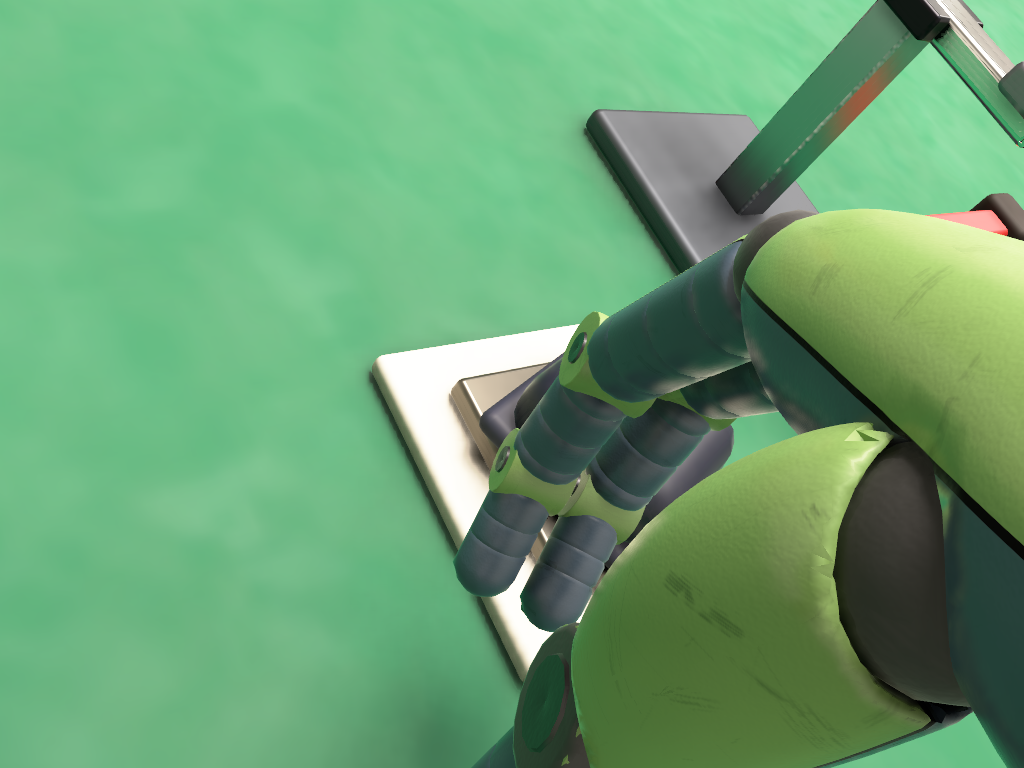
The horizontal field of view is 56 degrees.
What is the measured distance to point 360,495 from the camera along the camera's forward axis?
0.26m

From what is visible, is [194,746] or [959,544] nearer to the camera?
[959,544]

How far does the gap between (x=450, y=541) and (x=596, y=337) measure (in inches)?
4.47

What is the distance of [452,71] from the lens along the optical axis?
39.8 centimetres

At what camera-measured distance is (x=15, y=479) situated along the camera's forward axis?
22.1 centimetres

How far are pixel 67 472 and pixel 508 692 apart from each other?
0.402ft

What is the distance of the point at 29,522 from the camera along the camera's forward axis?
0.22 meters

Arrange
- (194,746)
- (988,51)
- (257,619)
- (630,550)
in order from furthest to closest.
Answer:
(988,51), (257,619), (194,746), (630,550)

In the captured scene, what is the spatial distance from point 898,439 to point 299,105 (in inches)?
11.67

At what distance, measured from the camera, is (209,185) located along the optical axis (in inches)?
11.77

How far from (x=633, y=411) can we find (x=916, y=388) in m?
0.10

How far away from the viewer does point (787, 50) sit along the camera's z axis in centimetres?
58.3

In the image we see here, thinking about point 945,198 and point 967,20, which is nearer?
point 967,20

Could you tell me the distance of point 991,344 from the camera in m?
0.08

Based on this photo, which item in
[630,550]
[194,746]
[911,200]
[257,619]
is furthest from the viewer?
[911,200]

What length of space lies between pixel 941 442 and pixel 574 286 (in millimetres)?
285

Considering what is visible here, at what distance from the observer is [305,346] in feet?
0.93

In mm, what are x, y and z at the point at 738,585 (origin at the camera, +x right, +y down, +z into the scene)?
(20, 18, 84)

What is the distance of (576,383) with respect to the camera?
7.01 inches

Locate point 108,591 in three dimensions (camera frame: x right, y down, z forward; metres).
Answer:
(-0.091, 0.047, 0.217)

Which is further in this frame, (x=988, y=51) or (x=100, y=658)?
(x=988, y=51)

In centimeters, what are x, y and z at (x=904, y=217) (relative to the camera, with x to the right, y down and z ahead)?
(4.4, -1.9, 10.7)

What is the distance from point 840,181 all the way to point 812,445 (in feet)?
1.55
